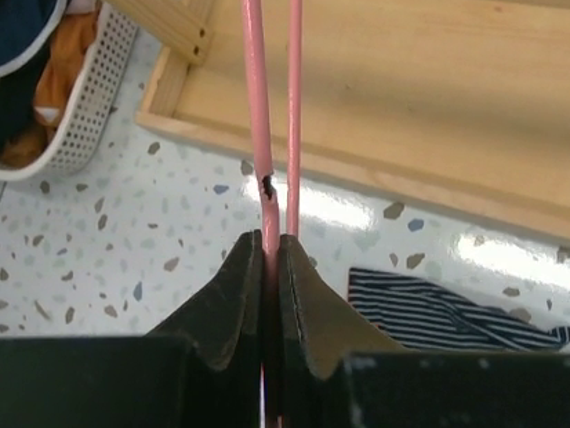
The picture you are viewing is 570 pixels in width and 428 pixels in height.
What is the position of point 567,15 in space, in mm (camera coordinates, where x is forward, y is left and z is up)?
(504, -269, 188)

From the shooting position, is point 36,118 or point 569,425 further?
point 36,118

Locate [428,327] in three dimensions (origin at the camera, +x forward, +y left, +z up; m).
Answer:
(0.509, -0.132, -0.104)

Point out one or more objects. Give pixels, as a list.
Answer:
- wire (261, 113)

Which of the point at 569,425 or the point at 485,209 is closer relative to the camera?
the point at 569,425

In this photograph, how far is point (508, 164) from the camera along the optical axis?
50.6 cm

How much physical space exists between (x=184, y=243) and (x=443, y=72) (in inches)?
13.25

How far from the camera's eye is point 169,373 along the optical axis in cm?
3.5

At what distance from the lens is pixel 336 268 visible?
1.823 ft

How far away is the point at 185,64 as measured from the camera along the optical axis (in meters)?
0.64

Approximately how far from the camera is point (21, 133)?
2.030 feet

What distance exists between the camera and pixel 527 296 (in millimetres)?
489

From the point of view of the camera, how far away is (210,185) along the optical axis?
622 millimetres

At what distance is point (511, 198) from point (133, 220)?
42.1 centimetres

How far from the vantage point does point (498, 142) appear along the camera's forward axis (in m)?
0.51

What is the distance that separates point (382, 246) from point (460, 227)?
7.6 centimetres

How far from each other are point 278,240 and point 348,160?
44.0 cm

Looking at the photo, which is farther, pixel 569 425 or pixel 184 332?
pixel 184 332
